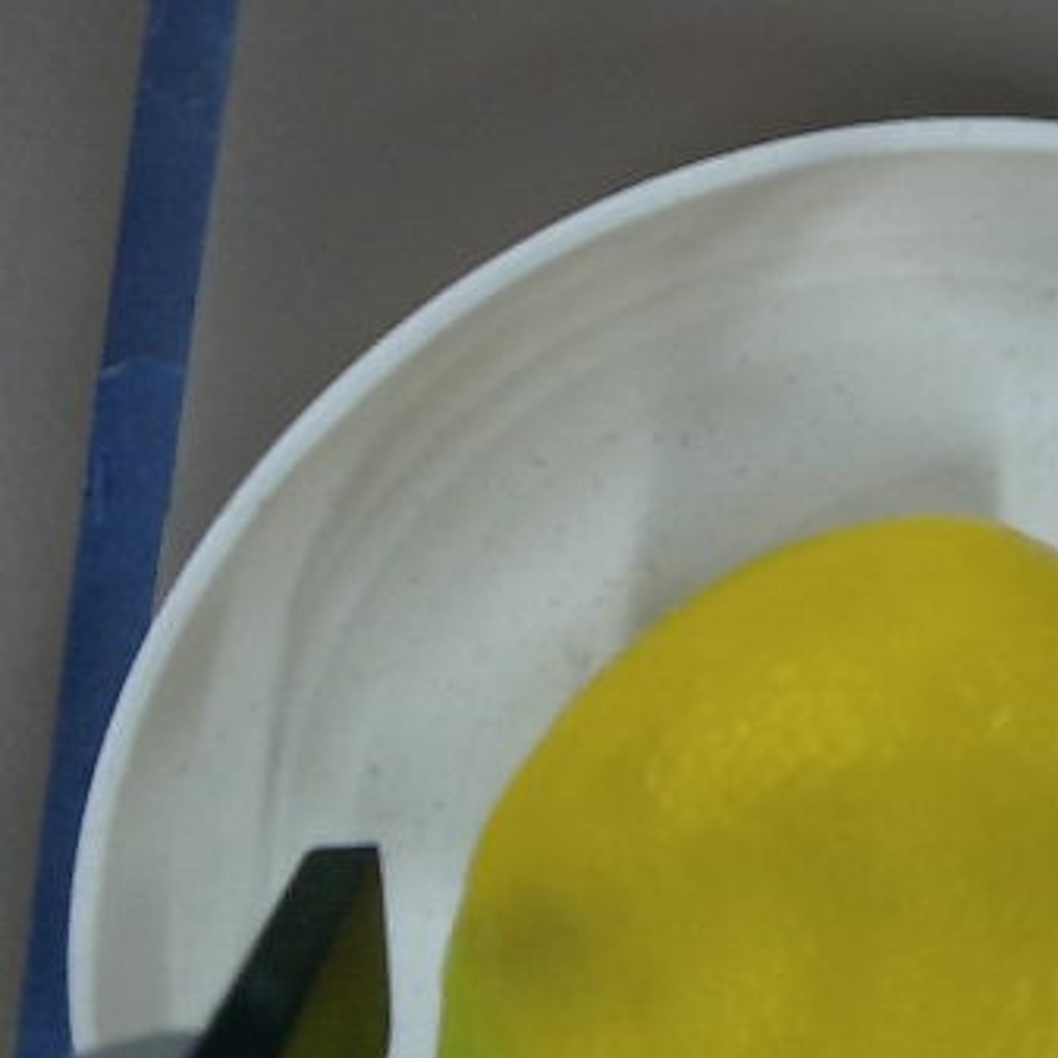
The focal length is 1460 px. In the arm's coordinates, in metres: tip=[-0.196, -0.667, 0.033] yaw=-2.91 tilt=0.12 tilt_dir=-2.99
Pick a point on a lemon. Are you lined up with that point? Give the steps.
Lemon: pixel (880, 830)
Going straight down, the gripper lands at: (817, 871)
Gap right in the picture ≈ 0.006 m
Gap up in the picture ≈ 0.008 m
Picture right, in the arm's axes = (cos(yaw), sin(yaw)) = (cos(-2.91), sin(-2.91)) = (-0.973, -0.230)
Picture up, in the arm's axes = (-sin(yaw), cos(yaw)) = (0.230, -0.973)
Move = gap right * picture right + gap up * picture up = 0.006 * (-0.973, -0.230) + 0.008 * (0.230, -0.973) = (-0.004, -0.009) m
Goal = tip + move = (-0.196, -0.667) + (-0.004, -0.009) = (-0.200, -0.676) m
Distance to move = sqrt((-0.004)^2 + (-0.009)^2) = 0.010 m
Lined up (within 0.02 m)? 0.010 < 0.02, so yes
